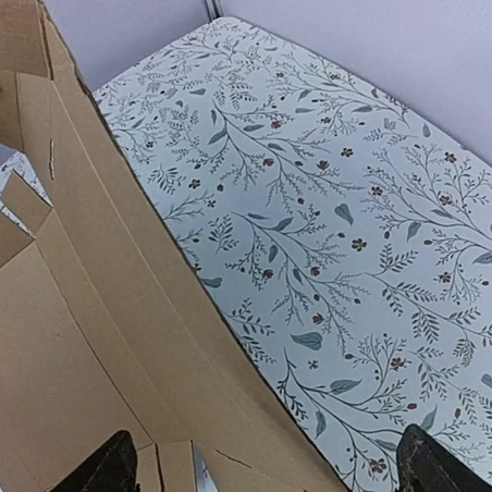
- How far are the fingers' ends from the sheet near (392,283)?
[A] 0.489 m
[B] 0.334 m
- B
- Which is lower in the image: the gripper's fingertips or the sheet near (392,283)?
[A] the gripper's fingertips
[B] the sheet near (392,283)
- A
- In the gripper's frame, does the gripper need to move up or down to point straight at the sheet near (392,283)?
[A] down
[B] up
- A
